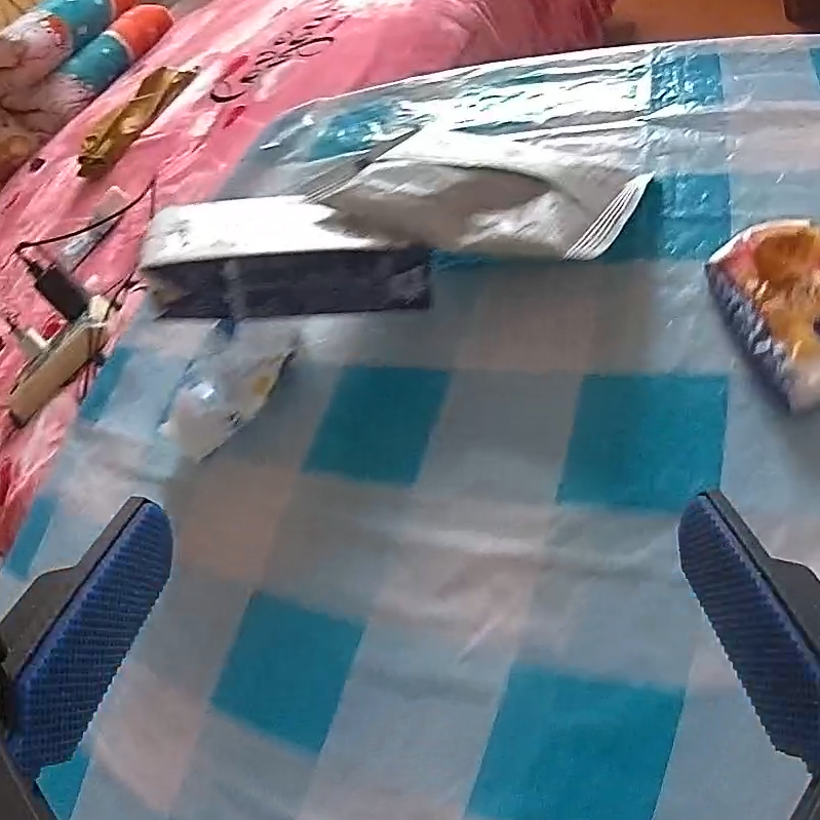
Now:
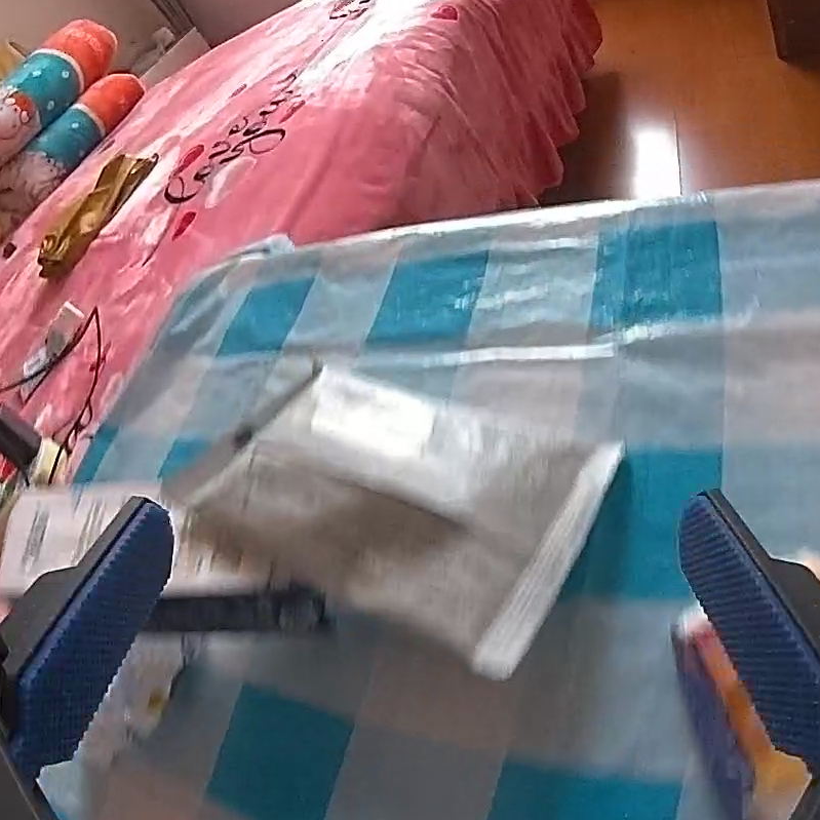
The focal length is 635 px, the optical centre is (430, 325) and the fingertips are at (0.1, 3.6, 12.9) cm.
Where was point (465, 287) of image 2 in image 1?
[525, 95]
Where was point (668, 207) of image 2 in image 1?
[683, 46]
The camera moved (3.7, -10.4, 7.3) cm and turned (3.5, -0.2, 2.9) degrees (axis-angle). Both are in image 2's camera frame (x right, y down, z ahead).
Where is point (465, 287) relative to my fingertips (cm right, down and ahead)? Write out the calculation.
Match in image 1: (525, 95)
Lens distortion: too large to triangulate
Estimated depth ≈ 30.7 cm
Right of the camera = (x - centre x) × depth / focal length = (465 - 430) × 30.7 / 635 = 1.7 cm
Down from the camera = (y - centre y) × depth / focal length = (287 - 325) × 30.7 / 635 = -1.8 cm
Offset = (right, down, depth) - fingertips = (1.7, -1.8, 30.7) - (0.1, 3.6, 12.9) = (1.6, -5.4, 17.8) cm
Is that point where the fingertips would close? no
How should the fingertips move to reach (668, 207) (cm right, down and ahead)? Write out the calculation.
Match in image 1: (683, 46)
Lens distortion: too large to triangulate
Estimated depth ≈ 27.9 cm
Right of the camera ≈ 11.2 cm
Down from the camera ≈ -5.5 cm
Offset = (right, down, depth) - fingertips = (11.2, -5.5, 27.9) - (0.1, 3.6, 12.9) = (11.1, -9.1, 15.0) cm
Is that point where the fingertips would close? no
